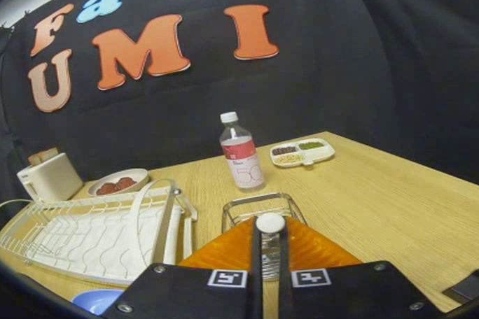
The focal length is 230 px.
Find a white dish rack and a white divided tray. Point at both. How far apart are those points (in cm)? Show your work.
White dish rack: at (96, 238), depth: about 30.0 cm
White divided tray: at (304, 155), depth: about 56.1 cm
Gap in the image plane: about 43.8 cm
Depth gap = 56.1 - 30.0 = 26.1 cm
Straight-line distance = sqrt(gap in the image plane^2 + depth gap^2) = sqrt(43.8^2 + 26.1^2) = 51.0 cm
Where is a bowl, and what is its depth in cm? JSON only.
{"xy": [136, 173], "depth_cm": 62.0}
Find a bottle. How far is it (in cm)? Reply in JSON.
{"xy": [237, 141], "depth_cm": 41.4}
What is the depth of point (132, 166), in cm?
71.1
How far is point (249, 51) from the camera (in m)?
0.708
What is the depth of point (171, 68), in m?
0.665
